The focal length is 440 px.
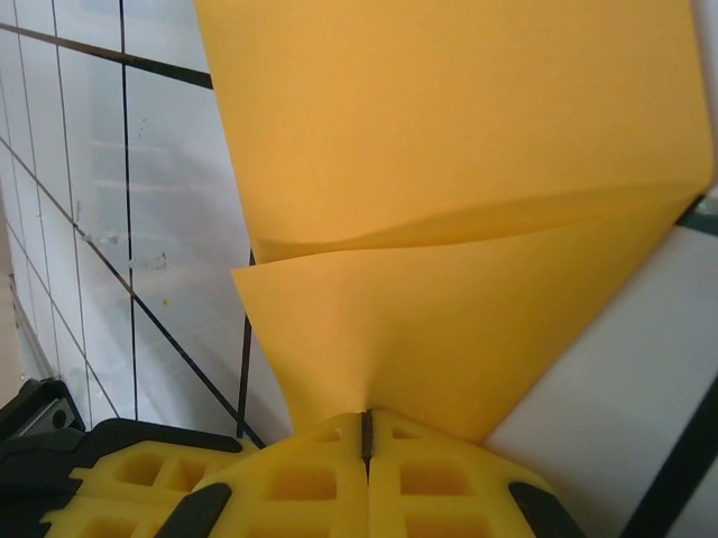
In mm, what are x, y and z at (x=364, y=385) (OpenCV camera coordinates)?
(1, 24, 94)

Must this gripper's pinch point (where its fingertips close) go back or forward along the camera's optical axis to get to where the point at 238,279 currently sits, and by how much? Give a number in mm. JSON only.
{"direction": "forward", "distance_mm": 30}

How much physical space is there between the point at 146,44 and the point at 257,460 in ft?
0.48

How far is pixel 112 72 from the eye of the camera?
0.18 meters

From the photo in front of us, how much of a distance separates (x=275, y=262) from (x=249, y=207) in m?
0.02

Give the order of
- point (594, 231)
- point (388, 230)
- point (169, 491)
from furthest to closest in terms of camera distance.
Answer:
point (169, 491)
point (388, 230)
point (594, 231)

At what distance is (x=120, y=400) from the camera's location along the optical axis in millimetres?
257

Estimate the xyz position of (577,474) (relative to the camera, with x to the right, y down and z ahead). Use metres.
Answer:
(0.033, 0.030, 0.066)

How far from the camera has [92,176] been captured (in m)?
0.22

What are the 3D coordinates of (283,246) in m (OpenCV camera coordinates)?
(-0.018, -0.007, 0.107)

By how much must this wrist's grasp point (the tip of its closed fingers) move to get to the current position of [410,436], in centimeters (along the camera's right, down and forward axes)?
(0.7, -0.5, -1.4)

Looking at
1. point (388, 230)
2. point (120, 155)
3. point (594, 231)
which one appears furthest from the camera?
point (120, 155)

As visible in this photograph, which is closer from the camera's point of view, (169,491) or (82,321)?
(169,491)

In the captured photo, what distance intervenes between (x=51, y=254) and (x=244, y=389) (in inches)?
11.34

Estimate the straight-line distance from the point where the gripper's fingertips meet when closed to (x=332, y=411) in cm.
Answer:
1.4

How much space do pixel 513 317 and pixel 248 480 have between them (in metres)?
0.05

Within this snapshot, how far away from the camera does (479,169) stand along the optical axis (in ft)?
0.22

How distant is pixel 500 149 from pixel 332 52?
0.04m

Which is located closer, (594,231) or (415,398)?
(594,231)

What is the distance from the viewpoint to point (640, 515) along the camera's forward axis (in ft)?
0.20

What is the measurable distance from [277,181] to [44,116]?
0.868ft

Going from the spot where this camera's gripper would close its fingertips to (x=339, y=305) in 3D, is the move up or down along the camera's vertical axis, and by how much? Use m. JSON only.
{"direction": "up", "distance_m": 0.028}

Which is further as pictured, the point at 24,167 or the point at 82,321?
the point at 24,167

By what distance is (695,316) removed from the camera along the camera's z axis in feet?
0.17

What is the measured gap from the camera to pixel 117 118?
7.20 inches

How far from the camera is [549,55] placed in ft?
0.19

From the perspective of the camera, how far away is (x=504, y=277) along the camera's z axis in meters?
0.07
